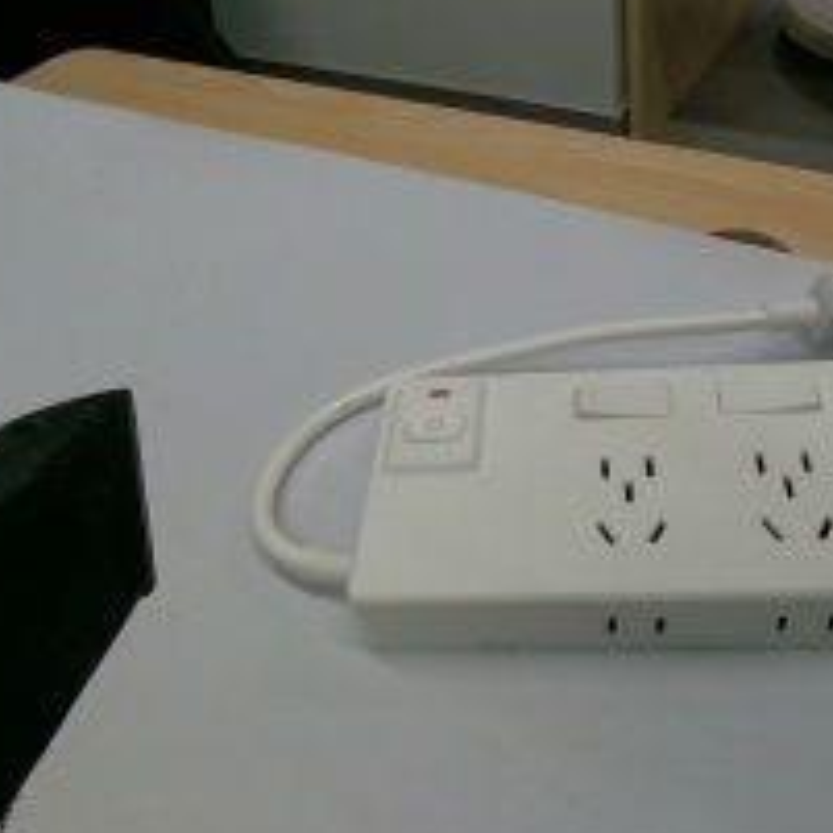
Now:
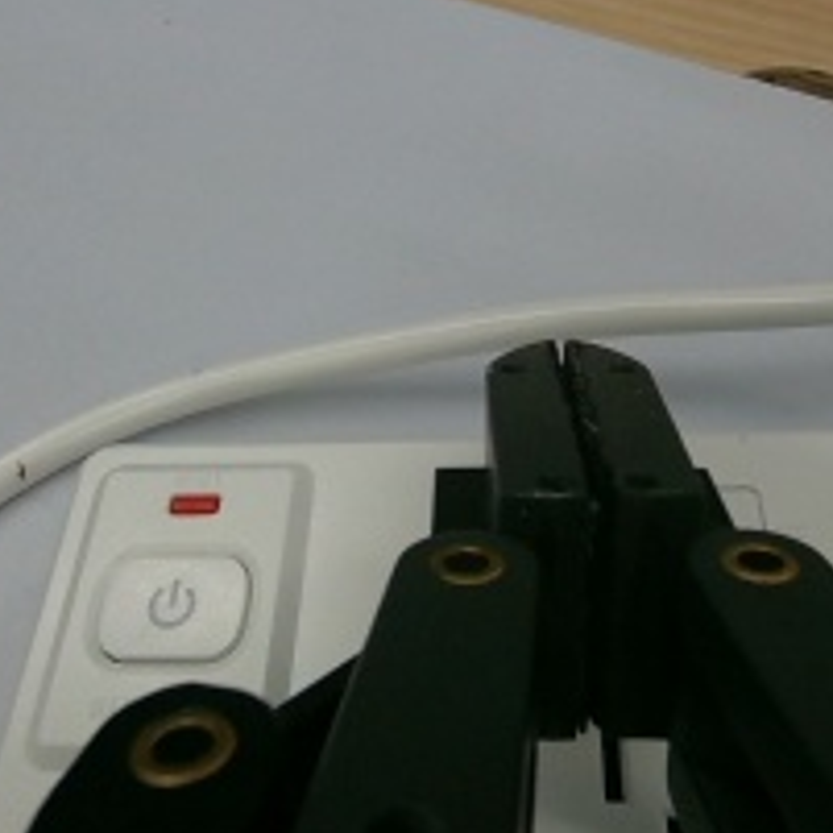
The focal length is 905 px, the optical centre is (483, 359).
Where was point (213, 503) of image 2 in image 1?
[447, 392]
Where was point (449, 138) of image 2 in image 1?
[540, 266]
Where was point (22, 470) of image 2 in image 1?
[347, 405]
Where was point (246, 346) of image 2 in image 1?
[443, 359]
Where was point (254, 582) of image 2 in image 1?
[466, 417]
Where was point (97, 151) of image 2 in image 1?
[357, 276]
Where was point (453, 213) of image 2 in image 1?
[542, 300]
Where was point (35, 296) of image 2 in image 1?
[336, 341]
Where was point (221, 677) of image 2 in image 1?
[456, 444]
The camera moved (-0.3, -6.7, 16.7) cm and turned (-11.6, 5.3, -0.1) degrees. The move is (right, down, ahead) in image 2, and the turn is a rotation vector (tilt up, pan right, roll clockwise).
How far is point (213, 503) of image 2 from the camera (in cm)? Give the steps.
Same point in image 1: (447, 392)
Lens distortion: small
With the camera's turn undone = (447, 392) rotated by (11.6, -5.3, 0.1) degrees = (361, 207)
Disparity in y = 207 - 503 = -296 px
Pixels from centre = 207 - 359 = -152 px
Depth = (focal length × move down - pixels from centre × move ahead) / disparity = (905 × (-6.7) - (-152) × 16.7) / (-296) = (-6063.5 - (-2538.4)) / (-296) = -3525.1 / (-296) = 11.9 cm
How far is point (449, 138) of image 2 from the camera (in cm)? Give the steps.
Same point in image 1: (540, 266)
Lens distortion: small
With the camera's turn undone = (540, 266) rotated by (11.6, -5.3, 0.1) degrees = (457, 74)
Disparity in y = 74 - 138 = -64 px
Pixels from centre = 74 - 359 = -285 px
Depth = (focal length × move down - pixels from centre × move ahead) / disparity = (905 × (-6.7) - (-285) × 16.7) / (-64) = (-6063.5 - (-4759.5)) / (-64) = -1304 / (-64) = 20.4 cm
